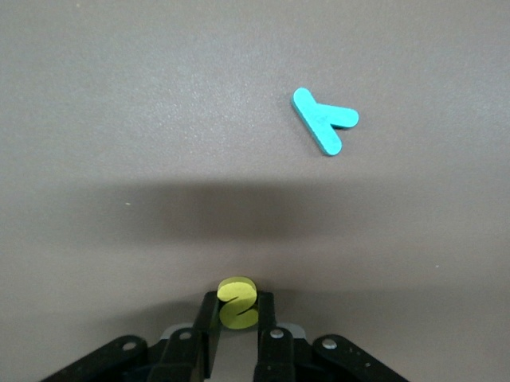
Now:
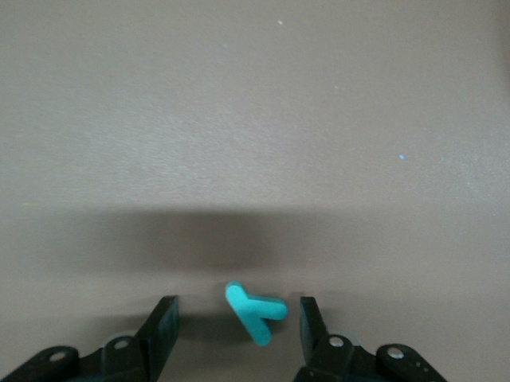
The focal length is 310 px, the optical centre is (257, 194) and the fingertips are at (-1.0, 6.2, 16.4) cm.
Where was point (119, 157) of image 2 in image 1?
out of view
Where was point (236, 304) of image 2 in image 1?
[304, 107]
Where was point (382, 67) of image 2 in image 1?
out of view
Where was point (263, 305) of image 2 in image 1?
[334, 110]
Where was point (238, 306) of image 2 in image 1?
[307, 110]
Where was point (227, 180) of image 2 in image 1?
out of view
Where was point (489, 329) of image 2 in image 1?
out of view
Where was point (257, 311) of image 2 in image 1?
[328, 117]
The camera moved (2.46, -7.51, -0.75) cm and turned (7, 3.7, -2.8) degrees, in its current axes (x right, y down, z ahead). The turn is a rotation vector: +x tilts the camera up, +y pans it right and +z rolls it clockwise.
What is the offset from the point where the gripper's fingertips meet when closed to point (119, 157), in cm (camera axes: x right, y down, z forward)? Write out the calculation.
Match in image 1: out of view, so can't triangulate
Depth by eye: about 15.0 cm
Right of the camera = (x - centre x) * depth / focal length = (119 - 257) * 15.0 / 310 = -6.7 cm
Down from the camera = (y - centre y) * depth / focal length = (157 - 194) * 15.0 / 310 = -1.8 cm
From the fingertips = (right, down, depth) - fingertips = (-6.7, -1.8, 15.0) - (-1.0, 6.2, 16.4) = (-5.7, -8.0, -1.4) cm
Between the fingers? no
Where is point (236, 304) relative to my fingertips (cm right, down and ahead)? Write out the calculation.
Match in image 1: (304, 107)
Lens distortion: small
Without the rotation = (304, 107) rotated by (-7, -3.7, 2.8) degrees = (286, 149)
Parallax in y = 149 - 304 = -155 px
Pixels from centre = 149 - 194 = -45 px
Depth = (focal length * move down - pixels from centre * move ahead) / parallax = (310 * (-7.51) - (-45) * (-0.75)) / (-155) = (-2328.1 - 33.75) / (-155) = -2361.85 / (-155) = 15.2 cm
Right of the camera = (x - centre x) * depth / focal length = (236 - 257) * 15.2 / 310 = -1.0 cm
Down from the camera = (y - centre y) * depth / focal length = (304 - 194) * 15.2 / 310 = 5.4 cm
From the fingertips = (right, down, depth) - fingertips = (-1.0, 5.4, 15.2) - (-1.0, 6.2, 16.4) = (0.0, -0.8, -1.2) cm
Between the fingers? yes
